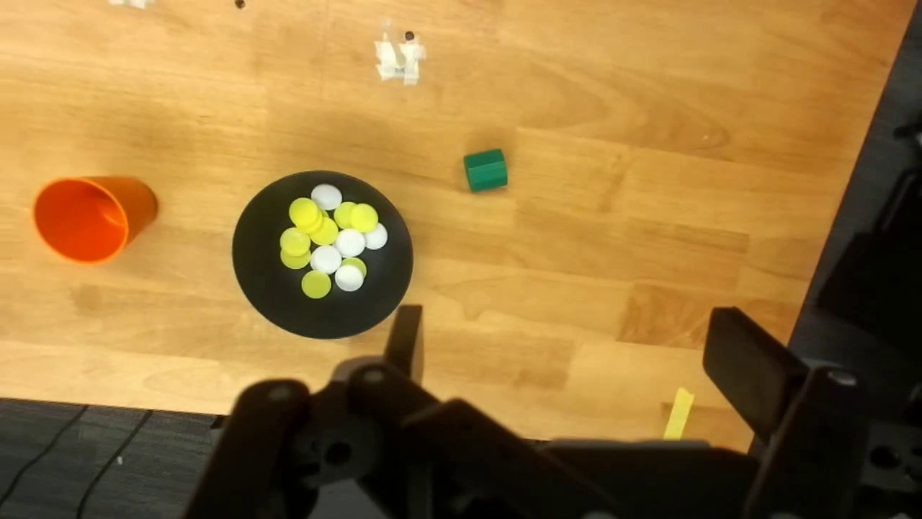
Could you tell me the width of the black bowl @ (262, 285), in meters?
0.17 m
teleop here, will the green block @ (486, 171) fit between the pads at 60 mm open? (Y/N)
Y
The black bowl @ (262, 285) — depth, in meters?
0.53 m
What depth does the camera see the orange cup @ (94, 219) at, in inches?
20 in
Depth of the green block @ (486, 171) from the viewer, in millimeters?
524 mm
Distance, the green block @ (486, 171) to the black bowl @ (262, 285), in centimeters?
25 cm
